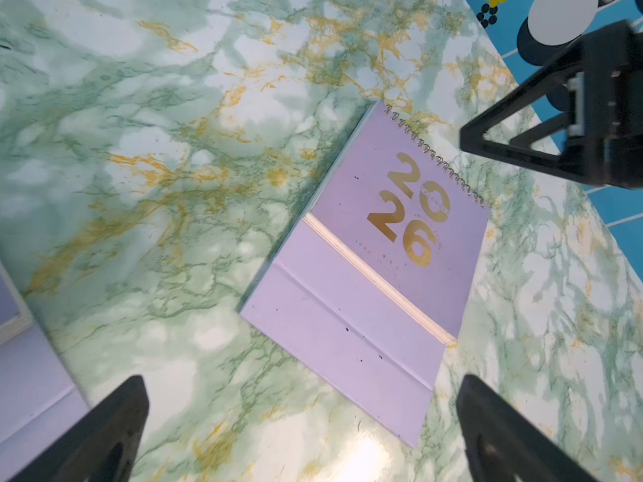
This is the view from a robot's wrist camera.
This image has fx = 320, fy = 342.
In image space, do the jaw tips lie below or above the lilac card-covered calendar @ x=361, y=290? below
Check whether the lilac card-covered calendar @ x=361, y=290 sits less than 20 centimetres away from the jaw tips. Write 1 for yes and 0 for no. 1
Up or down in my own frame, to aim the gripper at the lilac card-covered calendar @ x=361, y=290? down
